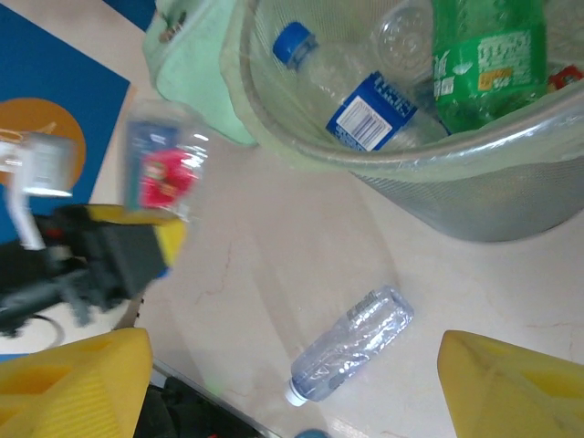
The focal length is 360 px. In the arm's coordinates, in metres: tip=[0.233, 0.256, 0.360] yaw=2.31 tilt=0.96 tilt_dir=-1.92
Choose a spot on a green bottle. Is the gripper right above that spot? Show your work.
Green bottle: at (484, 55)
Spot straight below the gripper: (482, 348)
Offset right in the image: about 0.057 m
Offset up in the image: about 0.152 m
Image right, in the arm's axes = (cos(yaw), sin(yaw)) = (cos(2.31), sin(2.31)) = (-0.674, 0.739)
Image up, in the arm's axes = (-sin(yaw), cos(yaw)) = (-0.739, -0.674)
Move = offset right * image right + offset up * image up = 0.057 * (-0.674, 0.739) + 0.152 * (-0.739, -0.674) = (-0.151, -0.060) m
New position = tip + move = (0.233, 0.256) + (-0.151, -0.060) = (0.082, 0.196) m
Length of the move = sqrt((-0.151)^2 + (-0.060)^2) = 0.162 m
Lined up (within 0.02 m)? 0.162 >= 0.02, so no
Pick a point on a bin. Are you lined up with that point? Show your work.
Bin: at (474, 196)
Spot straight below the gripper: (482, 348)
Offset right in the image: about 0.034 m, after correcting for the viewing angle (in raw pixels, the point is left of the landing spot)
Offset up in the image: about 0.098 m
Image right, in the arm's axes = (cos(yaw), sin(yaw)) = (cos(2.31), sin(2.31)) = (-0.674, 0.739)
Image up, in the arm's axes = (-sin(yaw), cos(yaw)) = (-0.739, -0.674)
Move = offset right * image right + offset up * image up = 0.034 * (-0.674, 0.739) + 0.098 * (-0.739, -0.674) = (-0.095, -0.041) m
New position = tip + move = (0.233, 0.256) + (-0.095, -0.041) = (0.138, 0.215) m
Length of the move = sqrt((-0.095)^2 + (-0.041)^2) = 0.103 m
Lined up (within 0.02 m)? 0.103 >= 0.02, so no
